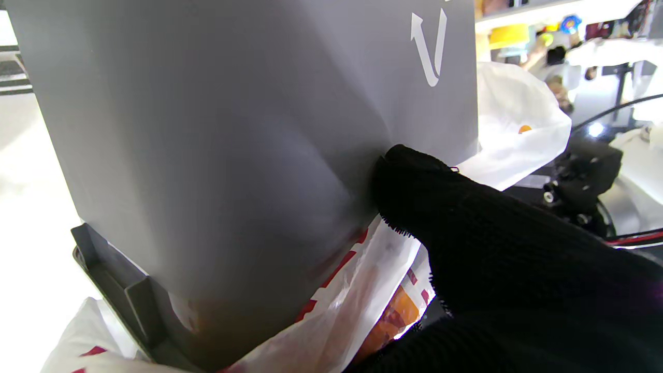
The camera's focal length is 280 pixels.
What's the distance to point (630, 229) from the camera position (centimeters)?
22.6 centimeters

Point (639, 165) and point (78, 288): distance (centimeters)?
54.6 centimeters

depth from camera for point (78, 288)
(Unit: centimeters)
29.9 centimeters

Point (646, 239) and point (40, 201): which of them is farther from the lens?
point (40, 201)

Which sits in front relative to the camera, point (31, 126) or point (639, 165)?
point (639, 165)

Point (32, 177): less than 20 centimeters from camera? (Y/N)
N

